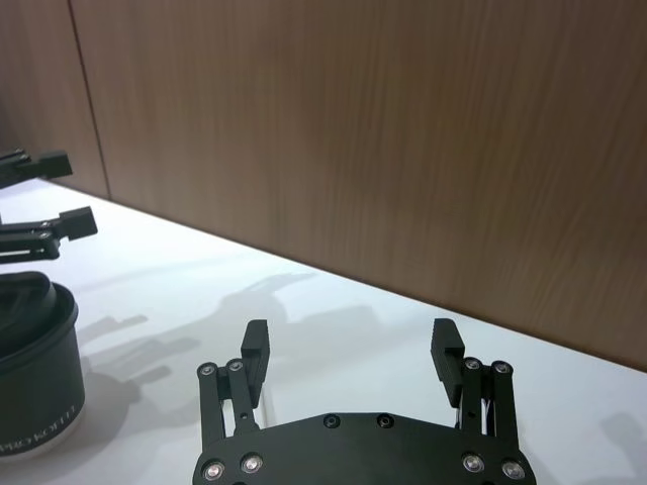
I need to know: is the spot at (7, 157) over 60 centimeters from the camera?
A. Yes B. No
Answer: B
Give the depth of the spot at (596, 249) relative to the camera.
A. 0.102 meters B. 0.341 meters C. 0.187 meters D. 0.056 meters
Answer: B
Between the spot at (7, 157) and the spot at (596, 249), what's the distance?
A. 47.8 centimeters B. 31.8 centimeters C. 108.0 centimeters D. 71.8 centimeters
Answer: A
